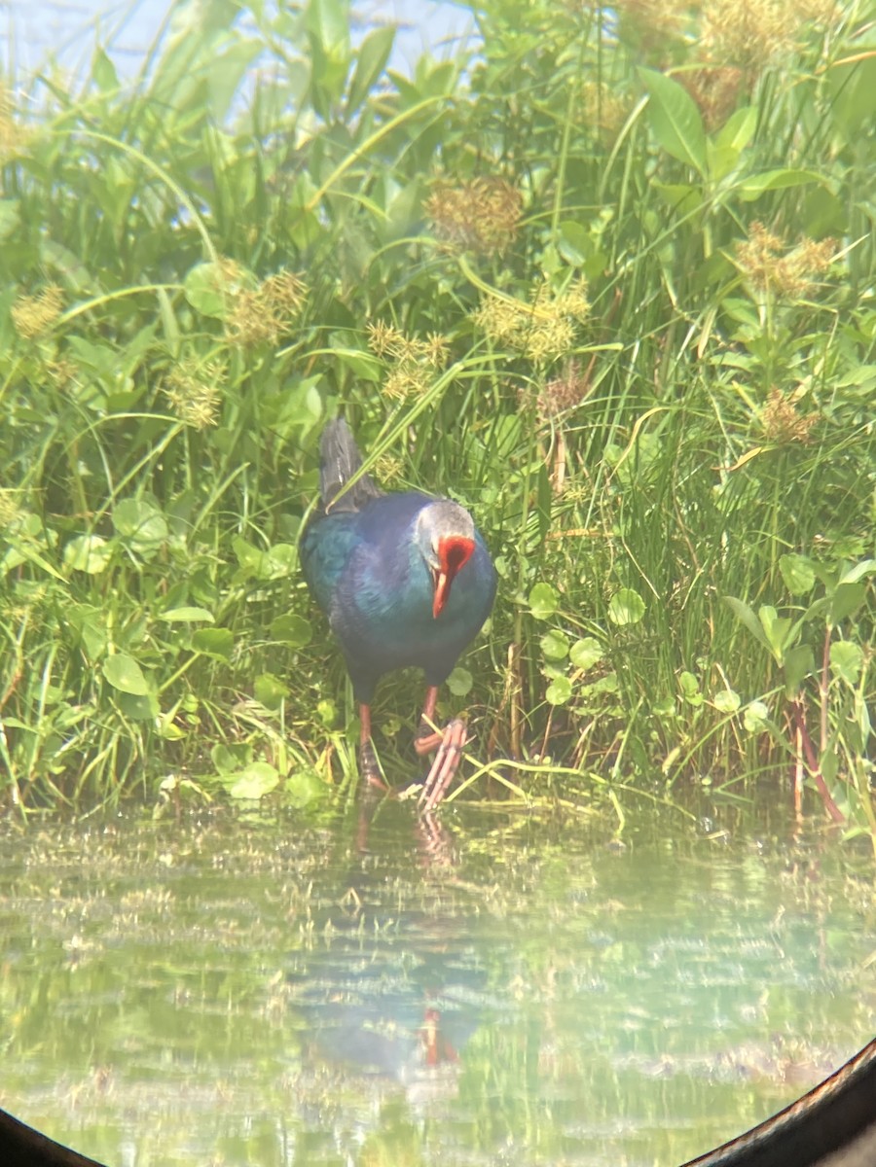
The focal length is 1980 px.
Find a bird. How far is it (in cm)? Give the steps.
Pixel: (397, 594)
Edge pixels: (341, 419), (443, 797)
Span in the image = sqrt((443 - 341)^2 + (797 - 419)^2) = 392 px
Actual span: about 36.5 cm
Distance from the camera = focal length * actual span / span in the image = 1980 * 36.5 / 392 = 184.4 cm
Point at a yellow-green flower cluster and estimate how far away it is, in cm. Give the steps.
Pixel: (536, 320)
Edge pixels: (479, 327), (589, 313)
Span in the image = sqrt((589 - 479)^2 + (327 - 313)^2) = 111 px
Actual span: about 9.7 cm
Distance from the camera = focal length * actual span / span in the image = 1980 * 9.7 / 111 = 173.0 cm
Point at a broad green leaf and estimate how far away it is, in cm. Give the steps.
Pixel: (675, 119)
Edge pixels: (649, 69), (703, 176)
Span in the image = sqrt((703 - 649)^2 + (176 - 69)^2) = 120 px
Actual span: about 10.4 cm
Distance from the camera = focal length * actual span / span in the image = 1980 * 10.4 / 120 = 171.6 cm
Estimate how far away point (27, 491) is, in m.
1.79
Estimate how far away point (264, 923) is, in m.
1.63
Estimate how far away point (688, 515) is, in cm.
179.0
